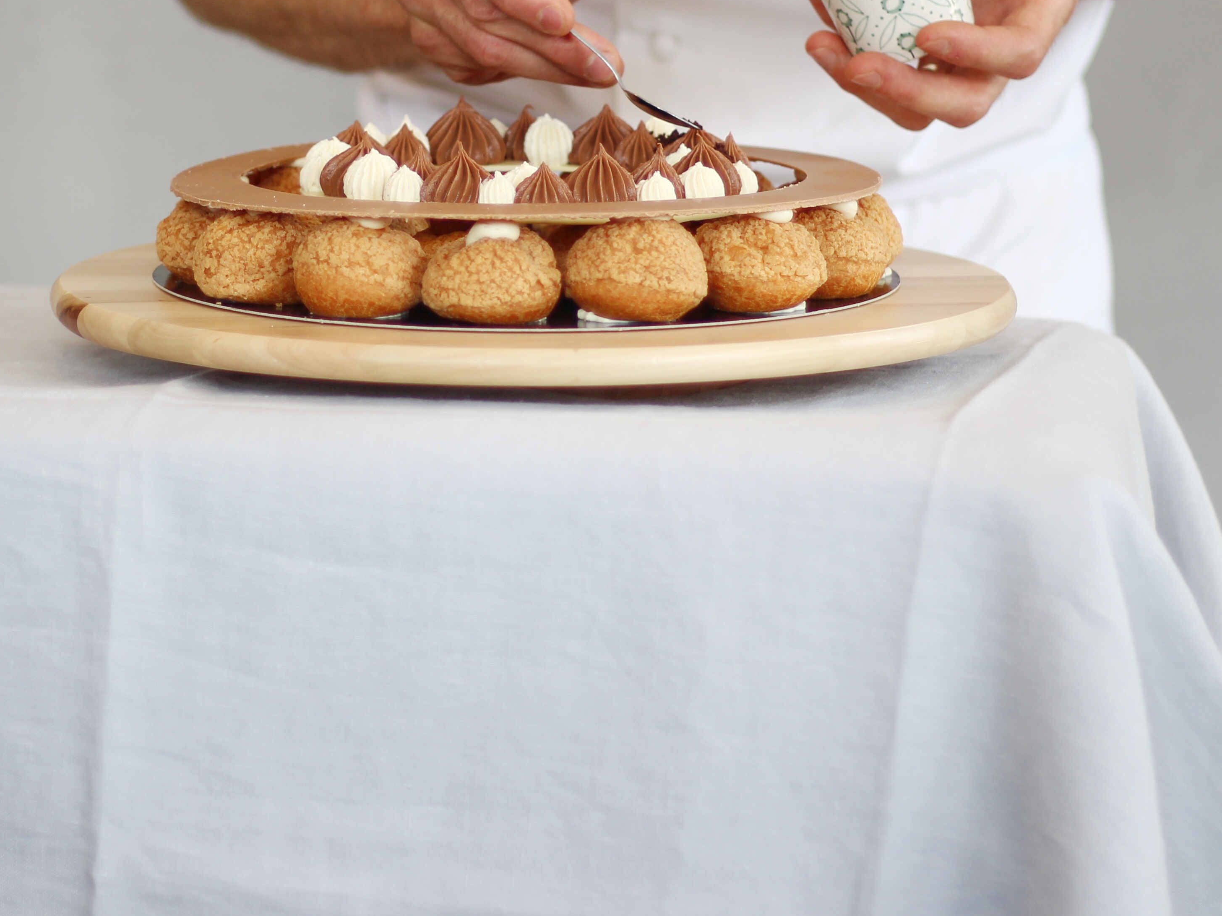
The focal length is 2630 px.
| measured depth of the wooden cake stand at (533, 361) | 93.5 cm. |
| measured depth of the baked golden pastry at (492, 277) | 97.9 cm. |
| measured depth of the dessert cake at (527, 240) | 99.5 cm. |
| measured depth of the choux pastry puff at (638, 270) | 97.6 cm. |
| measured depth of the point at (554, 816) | 91.4 cm. |
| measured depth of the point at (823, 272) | 101.2 cm. |
